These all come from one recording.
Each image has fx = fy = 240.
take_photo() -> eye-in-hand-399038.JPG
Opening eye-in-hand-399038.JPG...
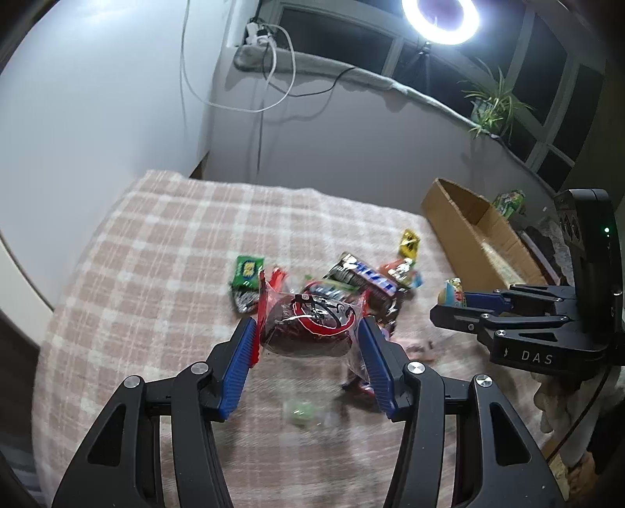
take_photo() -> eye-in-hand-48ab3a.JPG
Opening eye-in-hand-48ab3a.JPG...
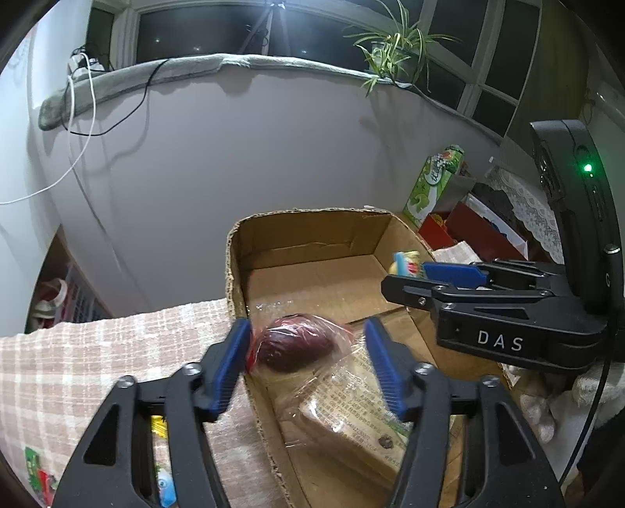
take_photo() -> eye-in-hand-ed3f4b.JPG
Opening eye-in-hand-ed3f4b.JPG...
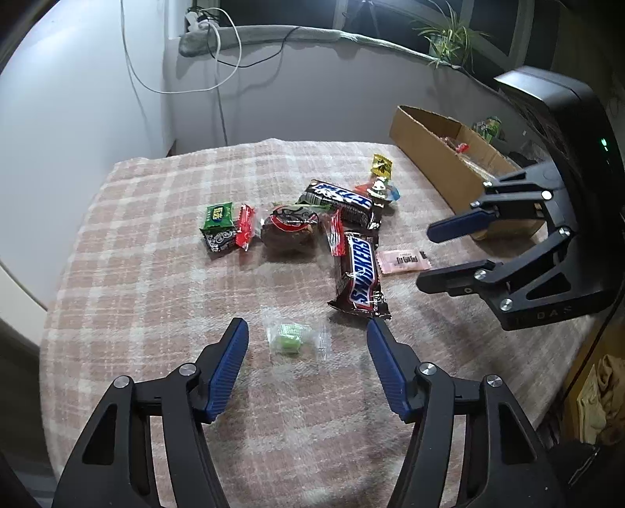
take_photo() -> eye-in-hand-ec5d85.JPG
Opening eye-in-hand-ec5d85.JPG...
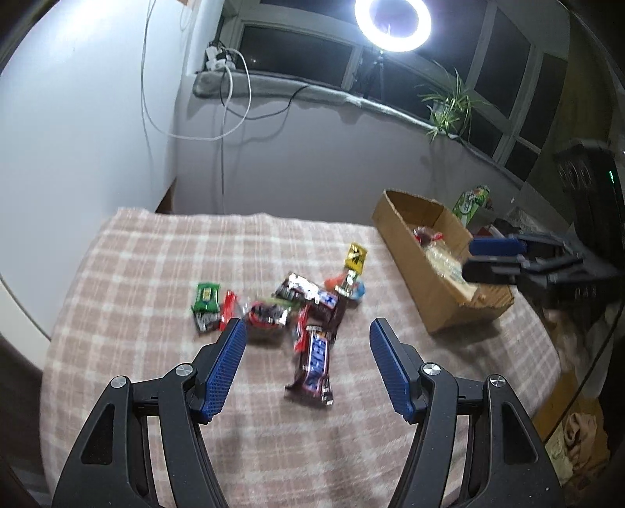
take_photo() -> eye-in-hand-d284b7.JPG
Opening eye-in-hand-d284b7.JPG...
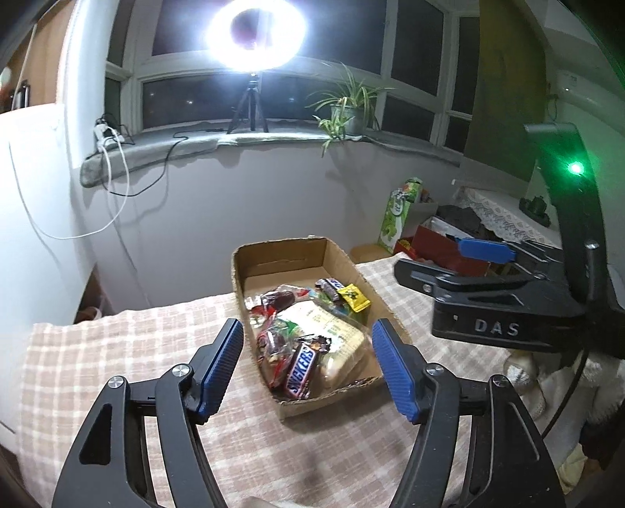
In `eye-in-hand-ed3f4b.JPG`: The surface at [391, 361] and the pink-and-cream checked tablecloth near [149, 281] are 16.6 centimetres apart.
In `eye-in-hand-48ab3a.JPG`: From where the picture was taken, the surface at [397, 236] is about 23.2 centimetres away.
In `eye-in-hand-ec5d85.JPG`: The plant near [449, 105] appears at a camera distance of 58.0 centimetres.
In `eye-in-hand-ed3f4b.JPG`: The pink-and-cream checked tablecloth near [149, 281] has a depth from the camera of 15.0 centimetres.
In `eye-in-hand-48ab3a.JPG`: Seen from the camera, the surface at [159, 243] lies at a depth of 54.6 centimetres.
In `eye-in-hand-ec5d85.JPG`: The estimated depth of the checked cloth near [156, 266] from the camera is 23.5 centimetres.
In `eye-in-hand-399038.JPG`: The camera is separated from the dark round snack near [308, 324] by 10.6 centimetres.
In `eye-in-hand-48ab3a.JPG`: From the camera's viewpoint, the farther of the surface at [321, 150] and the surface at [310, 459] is the surface at [321, 150].
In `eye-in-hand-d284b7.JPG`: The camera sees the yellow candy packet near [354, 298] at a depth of 31.5 centimetres.
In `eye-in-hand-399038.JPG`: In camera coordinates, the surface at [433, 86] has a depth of 52.9 centimetres.
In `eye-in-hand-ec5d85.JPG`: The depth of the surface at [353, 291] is 26.1 centimetres.
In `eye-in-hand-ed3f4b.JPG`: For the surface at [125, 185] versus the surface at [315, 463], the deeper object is the surface at [125, 185].
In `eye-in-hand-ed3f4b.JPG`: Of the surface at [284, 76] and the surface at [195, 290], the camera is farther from the surface at [284, 76].
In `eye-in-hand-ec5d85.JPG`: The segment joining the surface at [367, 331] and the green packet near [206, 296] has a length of 17.1 centimetres.
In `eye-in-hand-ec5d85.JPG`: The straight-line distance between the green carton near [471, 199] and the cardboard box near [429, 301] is 82.5 centimetres.
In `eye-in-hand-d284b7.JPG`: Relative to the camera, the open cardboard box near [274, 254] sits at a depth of 39.3 centimetres.
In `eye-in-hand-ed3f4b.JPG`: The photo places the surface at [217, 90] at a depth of 49.4 centimetres.
